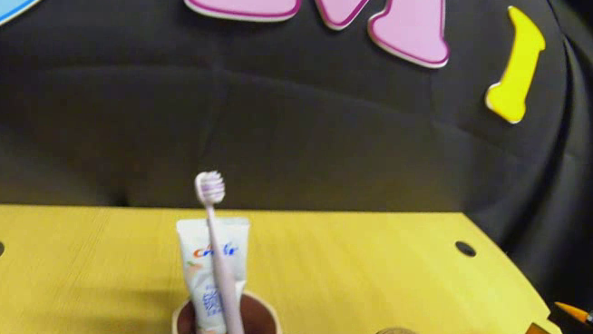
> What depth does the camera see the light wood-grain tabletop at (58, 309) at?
Around 7.5 inches.
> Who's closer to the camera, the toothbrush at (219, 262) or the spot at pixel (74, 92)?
That would be the toothbrush at (219, 262).
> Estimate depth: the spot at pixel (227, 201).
16.6 inches, roughly.
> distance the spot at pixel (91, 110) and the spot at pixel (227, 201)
Best guess: 9.6 inches.
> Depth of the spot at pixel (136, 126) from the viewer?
That's 11.8 inches.
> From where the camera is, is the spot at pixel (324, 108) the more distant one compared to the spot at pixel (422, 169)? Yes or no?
no
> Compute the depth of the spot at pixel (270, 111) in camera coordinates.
13.6 inches.
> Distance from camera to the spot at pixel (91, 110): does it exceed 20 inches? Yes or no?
no
